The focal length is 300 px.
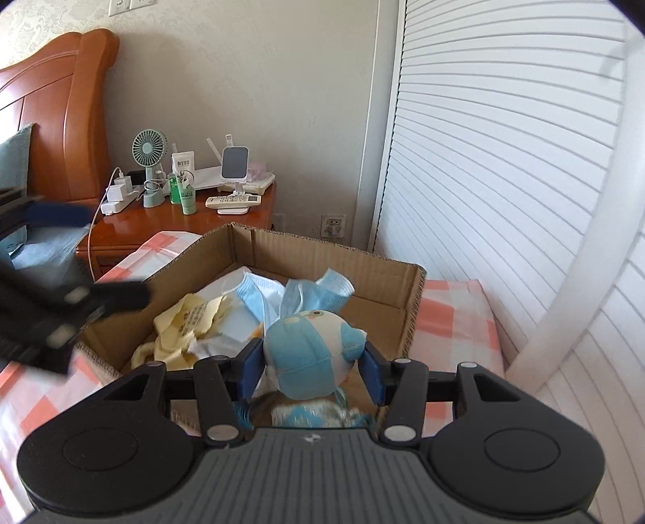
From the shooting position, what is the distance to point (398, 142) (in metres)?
0.75

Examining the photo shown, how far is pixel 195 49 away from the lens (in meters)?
0.65

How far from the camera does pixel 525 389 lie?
252 mm

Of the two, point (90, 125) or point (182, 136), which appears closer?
point (90, 125)

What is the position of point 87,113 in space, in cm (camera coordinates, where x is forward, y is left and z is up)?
(55.3, 62.3, 44.6)

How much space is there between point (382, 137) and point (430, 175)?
340mm

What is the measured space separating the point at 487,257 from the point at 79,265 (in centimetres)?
87.2

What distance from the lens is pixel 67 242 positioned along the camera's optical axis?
605mm

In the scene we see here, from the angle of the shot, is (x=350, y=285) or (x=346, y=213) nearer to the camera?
(x=350, y=285)

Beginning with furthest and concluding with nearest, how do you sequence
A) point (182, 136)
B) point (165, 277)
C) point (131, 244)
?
point (182, 136) > point (131, 244) > point (165, 277)

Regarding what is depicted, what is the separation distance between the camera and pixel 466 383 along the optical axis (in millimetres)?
81

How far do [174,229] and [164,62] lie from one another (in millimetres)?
560

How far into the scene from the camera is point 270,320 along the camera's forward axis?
0.26 meters

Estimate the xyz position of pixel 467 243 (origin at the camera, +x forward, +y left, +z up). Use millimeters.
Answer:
(457, -256, 54)

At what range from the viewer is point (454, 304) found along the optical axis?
1.222 feet

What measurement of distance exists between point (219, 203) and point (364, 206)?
50.5 centimetres

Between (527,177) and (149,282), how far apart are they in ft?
1.50

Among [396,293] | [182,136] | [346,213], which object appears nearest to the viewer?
[396,293]

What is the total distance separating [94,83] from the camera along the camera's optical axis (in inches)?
20.85

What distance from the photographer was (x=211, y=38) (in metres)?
0.64

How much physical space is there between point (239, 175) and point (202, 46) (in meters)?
0.46

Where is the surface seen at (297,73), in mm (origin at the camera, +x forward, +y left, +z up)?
(734, 51, 593)

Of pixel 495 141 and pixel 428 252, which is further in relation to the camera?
pixel 428 252
